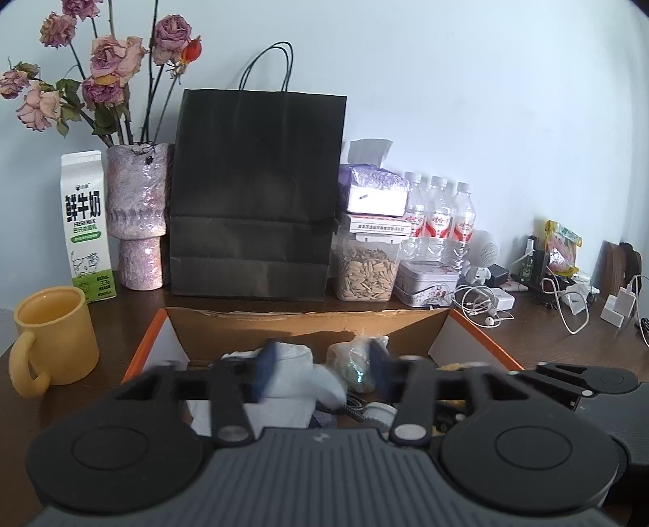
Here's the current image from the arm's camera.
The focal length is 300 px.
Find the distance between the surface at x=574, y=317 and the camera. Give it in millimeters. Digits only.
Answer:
512
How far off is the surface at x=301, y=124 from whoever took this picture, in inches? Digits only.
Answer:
16.0
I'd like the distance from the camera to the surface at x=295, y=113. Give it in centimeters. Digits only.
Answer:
40.1
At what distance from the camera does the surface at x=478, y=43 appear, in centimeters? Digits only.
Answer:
48.1
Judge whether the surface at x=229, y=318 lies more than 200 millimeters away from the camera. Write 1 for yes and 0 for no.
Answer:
1
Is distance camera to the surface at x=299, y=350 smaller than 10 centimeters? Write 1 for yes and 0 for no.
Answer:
0
